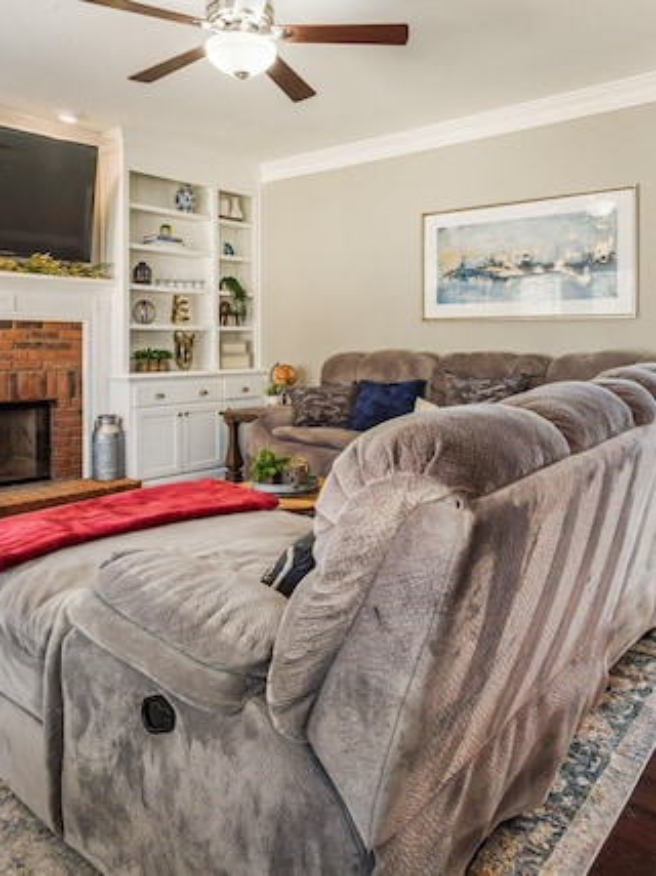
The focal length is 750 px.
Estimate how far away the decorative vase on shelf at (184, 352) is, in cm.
590.6
